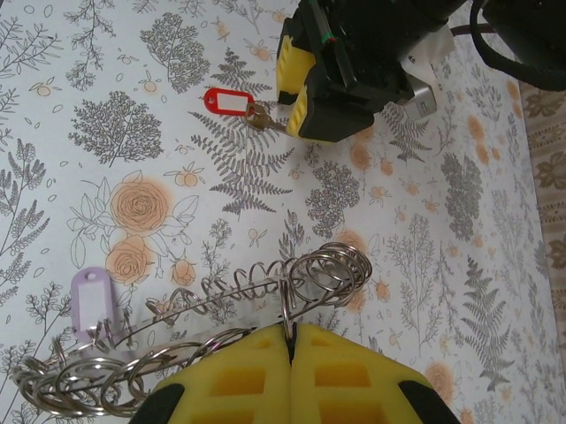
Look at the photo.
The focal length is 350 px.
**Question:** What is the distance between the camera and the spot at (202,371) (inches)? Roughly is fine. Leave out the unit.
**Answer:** 3

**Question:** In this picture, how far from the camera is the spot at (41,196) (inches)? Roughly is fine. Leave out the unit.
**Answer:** 9

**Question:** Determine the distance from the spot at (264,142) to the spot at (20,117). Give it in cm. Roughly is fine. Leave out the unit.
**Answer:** 18

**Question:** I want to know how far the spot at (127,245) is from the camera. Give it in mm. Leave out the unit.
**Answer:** 239

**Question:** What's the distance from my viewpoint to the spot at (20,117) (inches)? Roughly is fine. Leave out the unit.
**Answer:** 9

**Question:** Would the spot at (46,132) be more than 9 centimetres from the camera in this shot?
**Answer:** Yes.

